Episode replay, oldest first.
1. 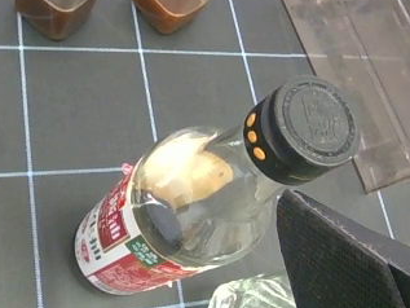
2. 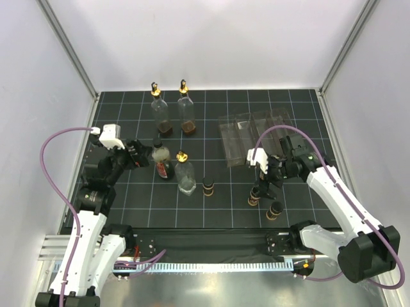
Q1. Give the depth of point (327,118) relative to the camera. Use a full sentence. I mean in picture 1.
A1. Point (327,118) appears at a camera distance of 0.166 meters.

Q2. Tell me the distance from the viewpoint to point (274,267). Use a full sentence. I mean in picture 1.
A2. The camera is separated from point (274,267) by 0.426 meters.

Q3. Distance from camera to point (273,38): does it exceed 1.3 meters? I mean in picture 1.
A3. No

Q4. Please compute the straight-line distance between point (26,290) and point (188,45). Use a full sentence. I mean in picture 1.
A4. The straight-line distance between point (26,290) and point (188,45) is 0.256 meters.

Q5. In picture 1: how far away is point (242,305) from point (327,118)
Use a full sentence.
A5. A straight line from point (327,118) to point (242,305) would be 0.255 meters long.

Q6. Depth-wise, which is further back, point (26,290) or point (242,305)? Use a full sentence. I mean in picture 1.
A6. Given point (26,290) and point (242,305), the farther one from the lens is point (242,305).

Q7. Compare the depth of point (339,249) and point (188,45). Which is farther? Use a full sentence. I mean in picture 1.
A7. Looking at point (339,249) and point (188,45), the one further back is point (188,45).

